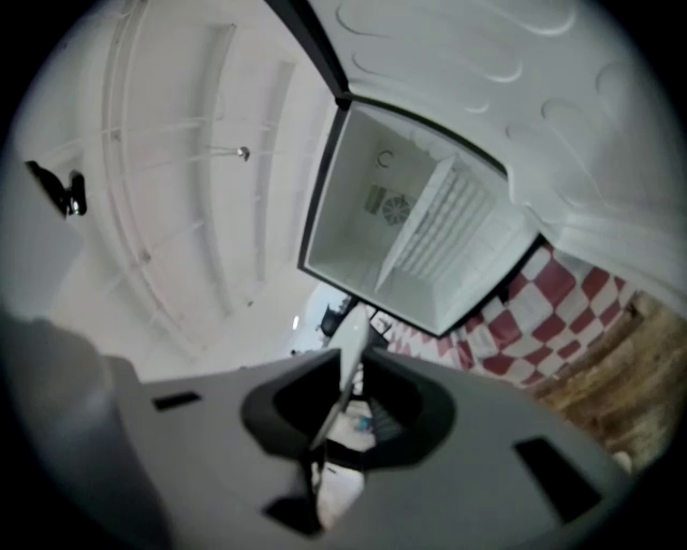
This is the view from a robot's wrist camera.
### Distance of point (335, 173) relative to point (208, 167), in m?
Somewhere around 3.082 metres.

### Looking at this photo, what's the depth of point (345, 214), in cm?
Its depth is about 47.7 centimetres.

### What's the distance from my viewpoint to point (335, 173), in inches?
It's roughly 11.4 inches from the lens.

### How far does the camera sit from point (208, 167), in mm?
Around 1870 millimetres.

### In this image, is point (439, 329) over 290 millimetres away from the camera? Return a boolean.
True

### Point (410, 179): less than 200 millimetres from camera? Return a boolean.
False

